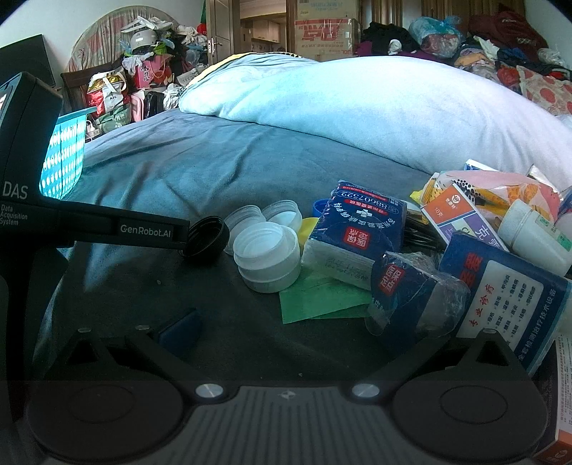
Q: Let me know the depth of the spot at (391,147). (in cm)
A: about 40.0 cm
Q: distance camera the spot at (399,372)
(in cm)
A: about 6.5 cm
Q: State how much farther from the camera the spot at (457,144) is than the spot at (100,354). (in cm)
A: about 25.5 cm
Q: How far off is the spot at (425,349) from whoever took this picture? (in cm)
A: about 7.6 cm
Q: Which of the spot at (424,348) or the spot at (315,129) is the shorter distance from the camera?
A: the spot at (424,348)
